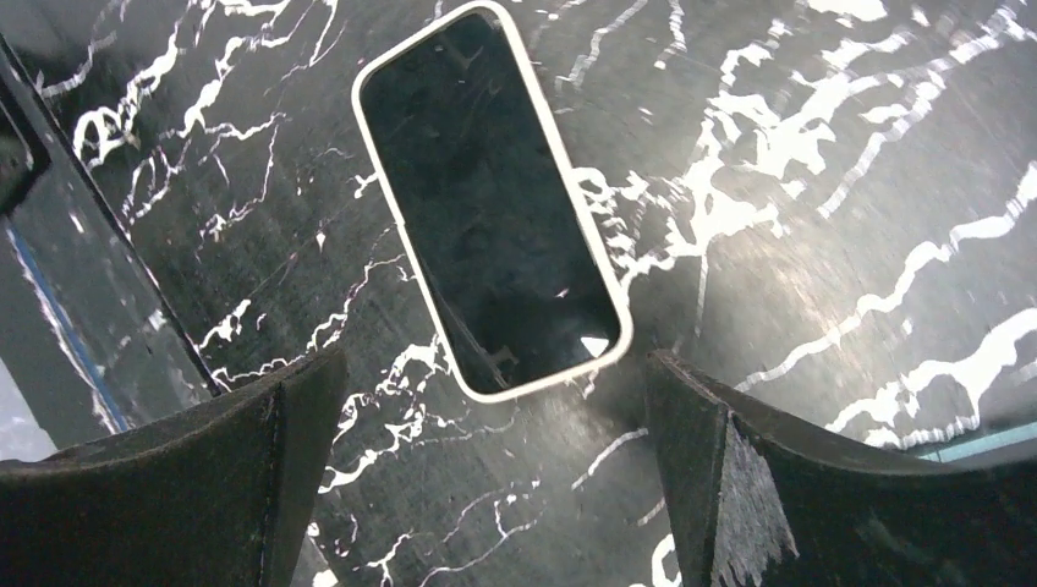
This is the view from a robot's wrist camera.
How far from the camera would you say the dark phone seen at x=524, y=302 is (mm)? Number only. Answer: 208
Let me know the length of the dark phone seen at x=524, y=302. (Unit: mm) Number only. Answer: 144
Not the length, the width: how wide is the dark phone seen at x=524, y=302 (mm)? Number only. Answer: 69
